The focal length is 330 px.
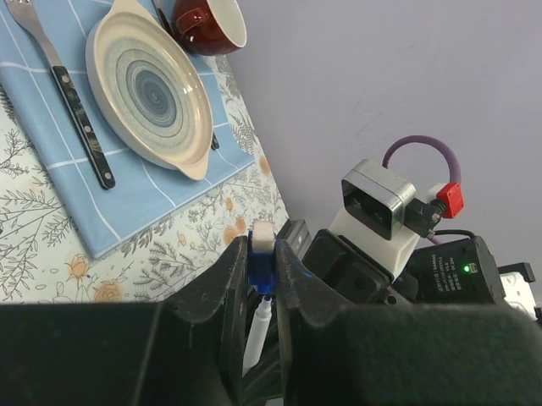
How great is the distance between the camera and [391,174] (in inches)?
8.09

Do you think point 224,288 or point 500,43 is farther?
point 500,43

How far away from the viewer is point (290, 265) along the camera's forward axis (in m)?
0.107

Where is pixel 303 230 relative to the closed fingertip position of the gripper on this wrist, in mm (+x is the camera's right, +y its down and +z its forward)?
(90, 37, 605)

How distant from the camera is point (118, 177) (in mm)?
332

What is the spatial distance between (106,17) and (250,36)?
0.365 m

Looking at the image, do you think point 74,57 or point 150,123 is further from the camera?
point 150,123

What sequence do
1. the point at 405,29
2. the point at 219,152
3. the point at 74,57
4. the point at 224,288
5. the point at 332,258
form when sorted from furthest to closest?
the point at 405,29, the point at 219,152, the point at 74,57, the point at 332,258, the point at 224,288

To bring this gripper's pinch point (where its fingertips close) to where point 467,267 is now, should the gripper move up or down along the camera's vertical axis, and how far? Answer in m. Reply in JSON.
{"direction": "down", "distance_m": 0.027}

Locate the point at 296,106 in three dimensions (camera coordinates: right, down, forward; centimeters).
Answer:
(6.5, -20.0, 66.4)

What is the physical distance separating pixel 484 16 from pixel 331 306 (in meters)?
0.639

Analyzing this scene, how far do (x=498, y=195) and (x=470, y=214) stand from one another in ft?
0.186

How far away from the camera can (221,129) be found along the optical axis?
0.541 metres

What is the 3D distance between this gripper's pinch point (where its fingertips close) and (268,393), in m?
0.120

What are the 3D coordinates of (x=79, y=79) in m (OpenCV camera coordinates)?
(-0.178, -0.122, 0.316)

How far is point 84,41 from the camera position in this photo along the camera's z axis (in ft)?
1.094

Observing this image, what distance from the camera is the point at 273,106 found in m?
0.679

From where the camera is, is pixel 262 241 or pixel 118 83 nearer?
pixel 262 241

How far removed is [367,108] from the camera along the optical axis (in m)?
0.623

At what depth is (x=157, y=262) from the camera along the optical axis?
354mm

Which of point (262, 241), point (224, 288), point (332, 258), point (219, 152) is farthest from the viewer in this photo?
point (219, 152)

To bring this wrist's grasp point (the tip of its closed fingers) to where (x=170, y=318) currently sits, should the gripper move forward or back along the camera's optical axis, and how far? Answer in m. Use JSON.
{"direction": "back", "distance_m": 0.109}

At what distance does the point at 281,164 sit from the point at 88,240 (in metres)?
0.490

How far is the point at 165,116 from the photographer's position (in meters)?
0.407

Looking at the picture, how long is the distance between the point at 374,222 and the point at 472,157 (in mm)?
493

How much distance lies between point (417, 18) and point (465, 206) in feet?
1.150

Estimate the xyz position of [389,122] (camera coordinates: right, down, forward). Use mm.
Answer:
(234, -157, 620)
